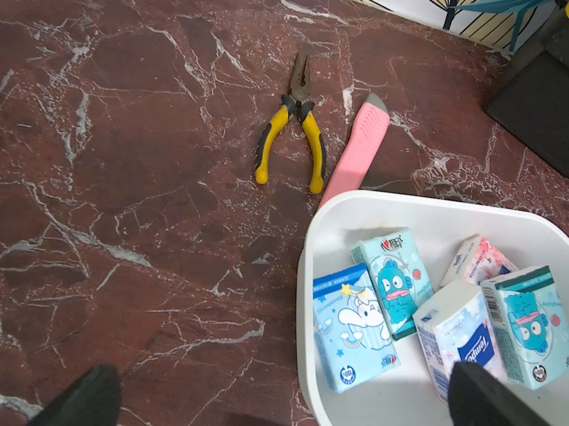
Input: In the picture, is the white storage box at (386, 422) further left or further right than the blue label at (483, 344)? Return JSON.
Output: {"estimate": "left"}
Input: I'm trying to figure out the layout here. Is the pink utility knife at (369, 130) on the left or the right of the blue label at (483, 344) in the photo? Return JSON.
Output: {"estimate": "left"}
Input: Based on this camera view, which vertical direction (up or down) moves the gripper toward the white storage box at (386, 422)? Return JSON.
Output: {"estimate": "down"}
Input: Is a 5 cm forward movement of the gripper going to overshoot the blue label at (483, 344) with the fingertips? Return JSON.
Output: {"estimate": false}
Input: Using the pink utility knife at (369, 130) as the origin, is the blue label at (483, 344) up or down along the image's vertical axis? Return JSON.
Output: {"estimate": "down"}
